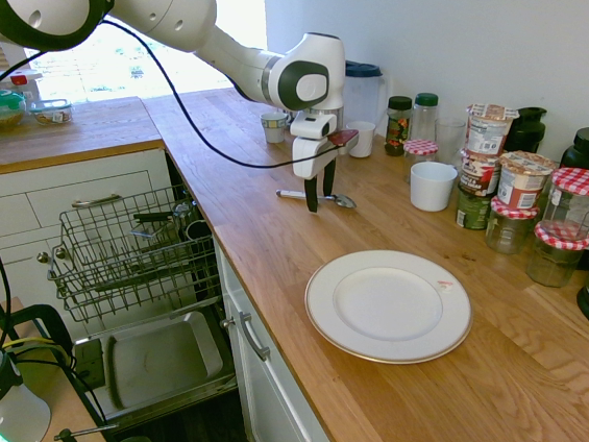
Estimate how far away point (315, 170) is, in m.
0.80
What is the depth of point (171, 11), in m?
0.50
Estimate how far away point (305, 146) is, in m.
0.76
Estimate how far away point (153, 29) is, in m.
0.51
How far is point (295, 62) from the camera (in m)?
0.67
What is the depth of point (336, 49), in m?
0.72
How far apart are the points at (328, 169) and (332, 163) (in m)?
0.02
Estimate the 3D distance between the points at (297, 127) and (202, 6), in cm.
27.7
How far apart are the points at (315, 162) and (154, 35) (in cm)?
35.7
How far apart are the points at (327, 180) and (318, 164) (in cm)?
12.4
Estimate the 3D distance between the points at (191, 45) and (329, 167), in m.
0.42
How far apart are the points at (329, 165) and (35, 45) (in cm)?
59.7
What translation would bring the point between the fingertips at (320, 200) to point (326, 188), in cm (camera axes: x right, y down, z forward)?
1.5, -3.1, 2.5
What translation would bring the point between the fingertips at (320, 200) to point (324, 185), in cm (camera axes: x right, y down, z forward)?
1.0, -3.9, 2.3
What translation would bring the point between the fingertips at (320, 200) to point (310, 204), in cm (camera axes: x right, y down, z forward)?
-2.2, 1.3, -4.4
